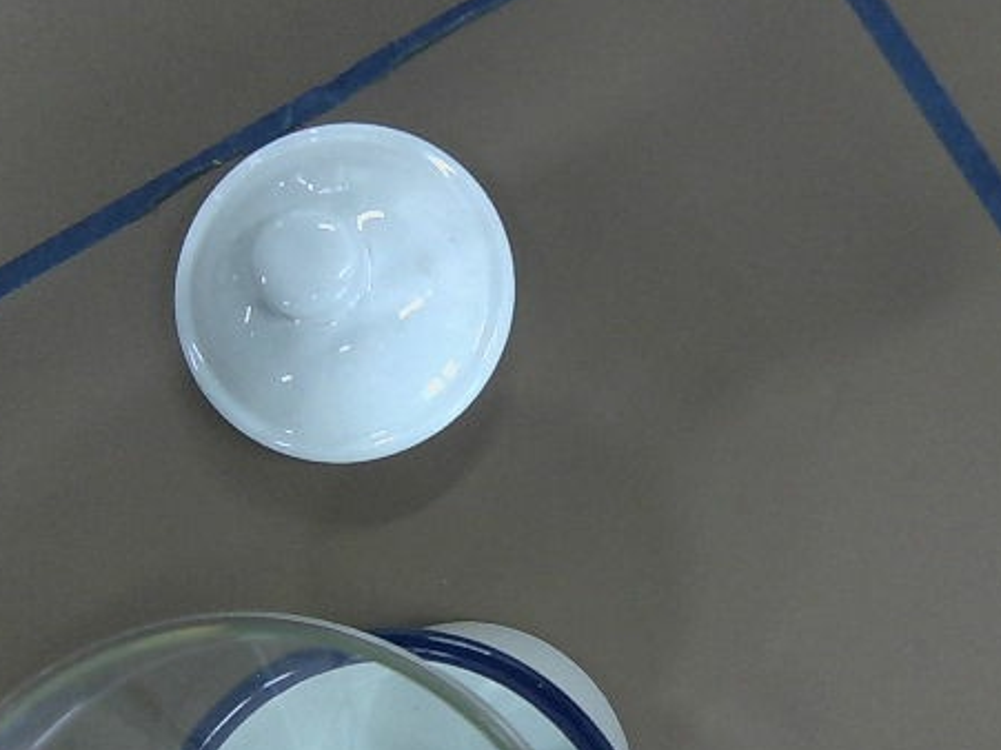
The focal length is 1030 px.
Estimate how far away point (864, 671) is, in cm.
29.3
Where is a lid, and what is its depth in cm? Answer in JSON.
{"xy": [345, 280], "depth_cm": 30.5}
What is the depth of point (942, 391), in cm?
29.7
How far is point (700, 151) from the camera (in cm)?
31.1
